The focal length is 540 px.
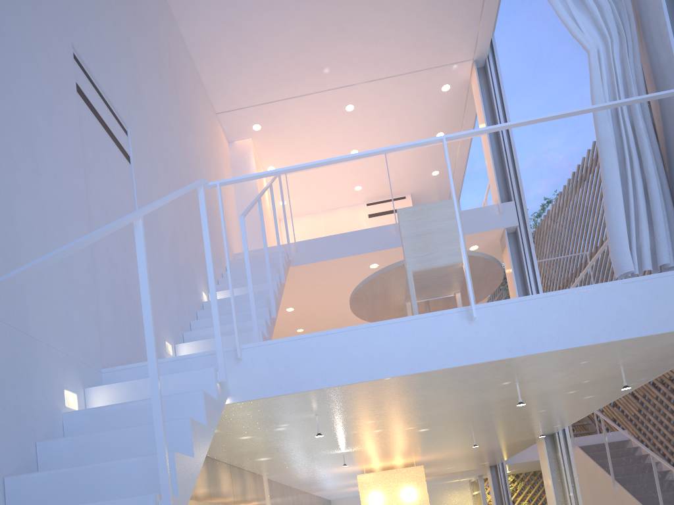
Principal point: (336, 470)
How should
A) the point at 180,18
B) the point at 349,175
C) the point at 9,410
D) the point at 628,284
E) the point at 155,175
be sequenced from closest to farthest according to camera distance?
the point at 9,410, the point at 628,284, the point at 155,175, the point at 180,18, the point at 349,175

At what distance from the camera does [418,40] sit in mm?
3332

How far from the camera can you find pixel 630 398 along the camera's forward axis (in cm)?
505

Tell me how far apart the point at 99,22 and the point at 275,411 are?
1590 millimetres

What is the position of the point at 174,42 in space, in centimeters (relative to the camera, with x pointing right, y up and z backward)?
(-87, 229, -290)

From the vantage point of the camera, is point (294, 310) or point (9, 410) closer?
point (9, 410)

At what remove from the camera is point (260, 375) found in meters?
1.54

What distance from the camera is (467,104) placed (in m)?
3.91

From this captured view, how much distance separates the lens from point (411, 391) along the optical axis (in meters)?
1.70

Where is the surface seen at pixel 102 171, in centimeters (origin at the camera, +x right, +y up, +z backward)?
(-78, 99, -181)

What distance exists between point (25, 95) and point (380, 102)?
3068 millimetres

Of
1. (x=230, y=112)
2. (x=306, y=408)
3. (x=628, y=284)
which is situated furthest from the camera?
(x=230, y=112)

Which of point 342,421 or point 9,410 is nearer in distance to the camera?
point 9,410

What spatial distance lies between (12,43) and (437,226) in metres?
1.22

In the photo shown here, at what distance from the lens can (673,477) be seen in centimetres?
454

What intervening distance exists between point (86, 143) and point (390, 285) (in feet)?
3.62

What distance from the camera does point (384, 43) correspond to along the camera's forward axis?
10.9ft

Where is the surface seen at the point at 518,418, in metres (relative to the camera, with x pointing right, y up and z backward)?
(0.85, 0.24, -2.53)

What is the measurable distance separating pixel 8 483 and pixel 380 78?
3.74 metres

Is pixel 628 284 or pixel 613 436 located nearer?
pixel 628 284

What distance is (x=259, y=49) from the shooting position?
3246 mm

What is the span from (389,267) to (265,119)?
8.67ft

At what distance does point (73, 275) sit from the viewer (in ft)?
4.95
